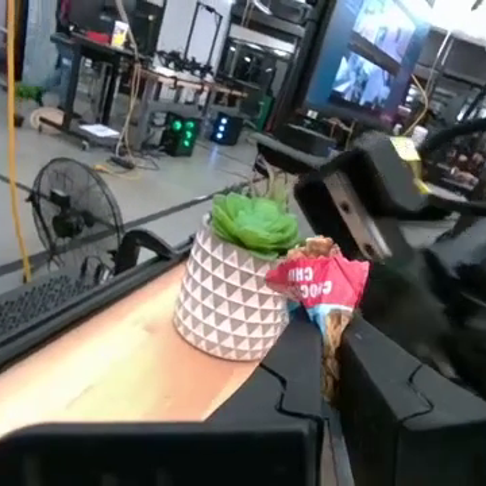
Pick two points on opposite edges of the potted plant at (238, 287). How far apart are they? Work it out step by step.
Actual span ~ 17.7 cm
Opposite edges: (221, 356), (262, 192)
Span in the image = sqrt((262 - 221)**2 + (356 - 192)**2) = 169 px
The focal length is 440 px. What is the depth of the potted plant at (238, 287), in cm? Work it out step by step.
Depth = focal length * actual span / span in the image = 440 * 17.7 / 169 = 46.1 cm
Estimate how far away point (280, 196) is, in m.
0.478
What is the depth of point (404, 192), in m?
0.163
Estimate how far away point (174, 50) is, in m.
4.455
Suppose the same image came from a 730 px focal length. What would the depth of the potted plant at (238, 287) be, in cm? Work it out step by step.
Depth = focal length * actual span / span in the image = 730 * 17.7 / 169 = 76.5 cm
